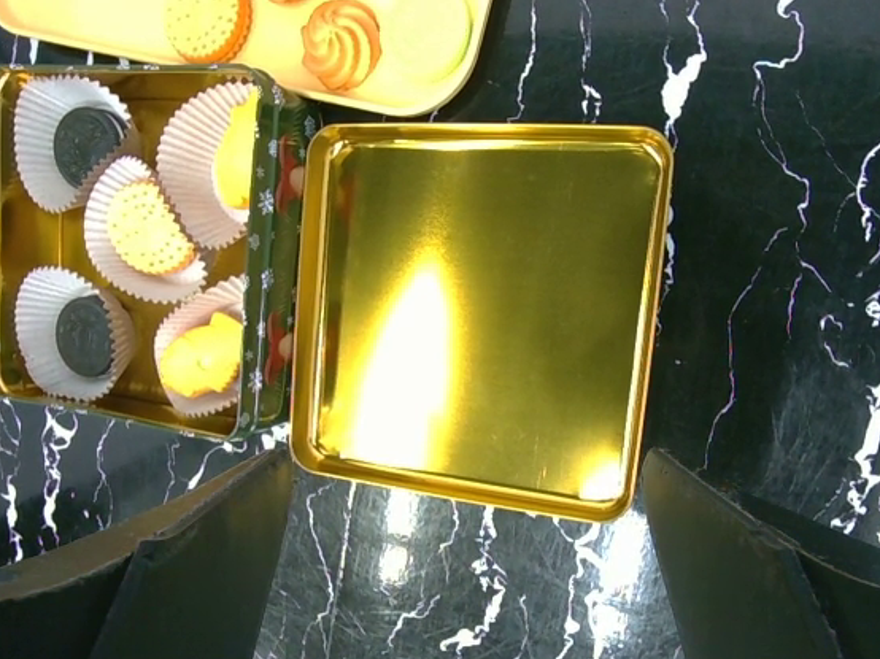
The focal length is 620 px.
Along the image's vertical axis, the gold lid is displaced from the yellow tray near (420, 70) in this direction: down.
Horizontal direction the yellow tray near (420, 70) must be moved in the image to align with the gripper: right.
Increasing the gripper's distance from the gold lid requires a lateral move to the left.
